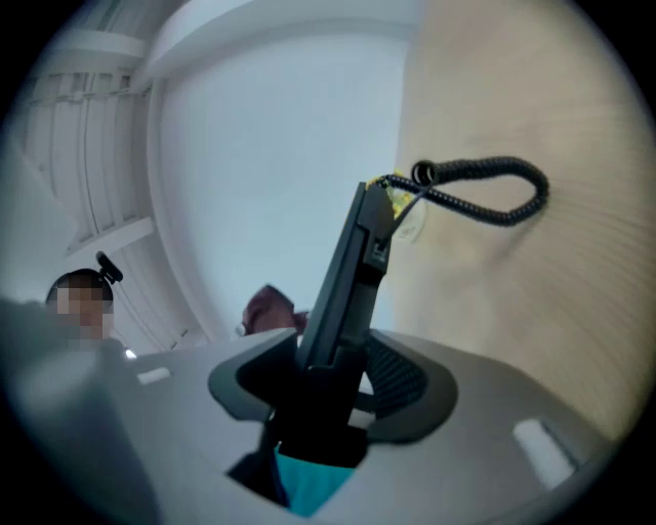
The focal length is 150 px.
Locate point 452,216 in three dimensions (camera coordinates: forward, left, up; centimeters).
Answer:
(23.1, -22.1, 7.3)

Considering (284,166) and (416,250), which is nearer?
(416,250)

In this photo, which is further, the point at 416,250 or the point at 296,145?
the point at 296,145

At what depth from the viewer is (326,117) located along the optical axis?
0.58m

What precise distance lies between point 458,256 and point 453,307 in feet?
0.27

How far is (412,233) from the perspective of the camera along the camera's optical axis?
340mm

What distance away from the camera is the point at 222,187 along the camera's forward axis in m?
0.80

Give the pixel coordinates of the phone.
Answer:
[343, 287]

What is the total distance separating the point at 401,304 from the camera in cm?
43.3

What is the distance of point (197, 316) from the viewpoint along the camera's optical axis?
4.479 ft

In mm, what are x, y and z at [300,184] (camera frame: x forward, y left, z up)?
(744, 149, 376)

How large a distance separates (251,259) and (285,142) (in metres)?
0.77

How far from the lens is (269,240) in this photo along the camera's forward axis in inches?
36.19

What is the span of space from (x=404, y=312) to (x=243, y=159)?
1040mm

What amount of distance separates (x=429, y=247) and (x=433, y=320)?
0.16 meters

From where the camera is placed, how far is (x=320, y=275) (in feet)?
3.19

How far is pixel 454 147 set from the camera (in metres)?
0.21
